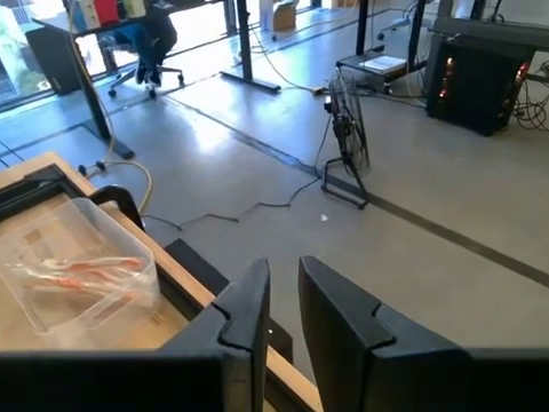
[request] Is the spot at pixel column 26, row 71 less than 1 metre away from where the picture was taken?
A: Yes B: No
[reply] B
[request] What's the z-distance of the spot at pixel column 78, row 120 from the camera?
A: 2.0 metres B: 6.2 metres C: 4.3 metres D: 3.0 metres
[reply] D
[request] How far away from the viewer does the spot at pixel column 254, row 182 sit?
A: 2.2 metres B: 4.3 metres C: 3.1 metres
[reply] A
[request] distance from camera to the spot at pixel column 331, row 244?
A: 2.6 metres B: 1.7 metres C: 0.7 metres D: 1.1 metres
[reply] B
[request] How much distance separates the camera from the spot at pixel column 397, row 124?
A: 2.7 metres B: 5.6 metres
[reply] A
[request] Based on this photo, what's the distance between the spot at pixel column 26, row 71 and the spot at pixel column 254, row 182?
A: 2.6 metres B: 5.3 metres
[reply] A
